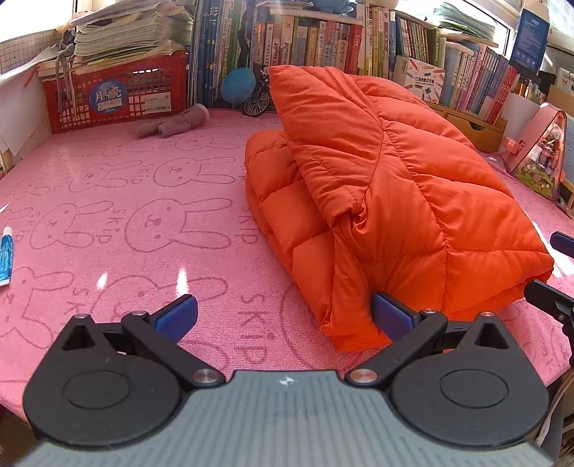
Along the viewing direction, how far away is the folded orange puffer jacket seen at (387,200)? A rough figure will do. Don't use digits. Answer: Thirteen centimetres.
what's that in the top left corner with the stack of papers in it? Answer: a red plastic crate
how far is the point seen at (172,123) from the red plastic crate seen at (118,97) in real life
A rough figure will do. Don't use digits. Answer: Twenty centimetres.
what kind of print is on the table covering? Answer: outlined bunny-like shapes
Which object has the greater depth, the pink bunny-print tablecloth seen at (126,223) or the point seen at (172,123)? Answer: The point seen at (172,123).
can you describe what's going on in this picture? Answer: a folded orange puffer jacket lies on a pink printed table covering, with a row of books and a red crate of papers behind it and a black gripper in the foreground.
Now find how far the folded orange puffer jacket seen at (387,200) is from the pink bunny-print tablecloth seen at (126,223). A rough figure will do. Don't use digits. Answer: Twenty-three centimetres.
